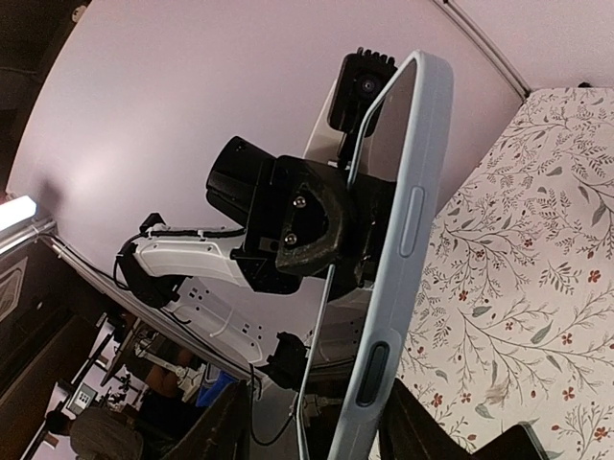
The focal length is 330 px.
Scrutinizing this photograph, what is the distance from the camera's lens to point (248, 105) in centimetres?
63.3

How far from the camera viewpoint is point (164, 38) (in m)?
0.57

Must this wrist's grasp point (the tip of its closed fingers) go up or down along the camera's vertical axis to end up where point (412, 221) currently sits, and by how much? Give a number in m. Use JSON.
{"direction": "up", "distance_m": 0.054}

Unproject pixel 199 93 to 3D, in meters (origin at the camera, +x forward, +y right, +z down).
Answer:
(0.616, -0.227, -0.282)

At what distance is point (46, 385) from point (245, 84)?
4.25 meters

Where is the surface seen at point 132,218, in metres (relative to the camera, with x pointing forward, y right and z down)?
(0.692, -0.410, -0.025)

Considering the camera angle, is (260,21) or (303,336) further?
(303,336)

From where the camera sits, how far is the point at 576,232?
0.32 m

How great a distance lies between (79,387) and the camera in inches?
102.14

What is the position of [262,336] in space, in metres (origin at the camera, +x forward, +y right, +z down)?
(0.524, -0.077, 0.181)

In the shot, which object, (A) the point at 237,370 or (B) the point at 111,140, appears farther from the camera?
(A) the point at 237,370

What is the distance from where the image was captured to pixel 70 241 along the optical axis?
0.70 metres

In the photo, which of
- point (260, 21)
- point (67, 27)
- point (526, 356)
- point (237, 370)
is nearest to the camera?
point (526, 356)

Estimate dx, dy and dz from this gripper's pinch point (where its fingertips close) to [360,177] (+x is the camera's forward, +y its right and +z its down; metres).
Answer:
(0.056, 0.023, -0.076)

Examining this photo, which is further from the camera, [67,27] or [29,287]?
[29,287]

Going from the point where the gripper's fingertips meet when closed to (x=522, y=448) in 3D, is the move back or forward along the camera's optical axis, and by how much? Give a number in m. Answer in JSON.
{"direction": "forward", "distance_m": 0.127}

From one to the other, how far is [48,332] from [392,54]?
487.5 cm

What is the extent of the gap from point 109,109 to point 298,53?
0.43m

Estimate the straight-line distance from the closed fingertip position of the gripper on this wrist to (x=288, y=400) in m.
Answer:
0.66

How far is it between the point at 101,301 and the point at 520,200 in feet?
3.58

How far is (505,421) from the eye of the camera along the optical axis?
0.27m

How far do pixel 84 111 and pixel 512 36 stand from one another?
3.125 feet

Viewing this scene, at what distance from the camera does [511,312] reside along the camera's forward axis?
1.158 ft

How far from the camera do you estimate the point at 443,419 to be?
1.101 ft

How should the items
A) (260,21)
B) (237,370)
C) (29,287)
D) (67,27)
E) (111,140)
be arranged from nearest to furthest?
(260,21) → (111,140) → (237,370) → (67,27) → (29,287)

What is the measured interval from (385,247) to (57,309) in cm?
516.2

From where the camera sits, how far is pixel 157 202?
68.4 cm
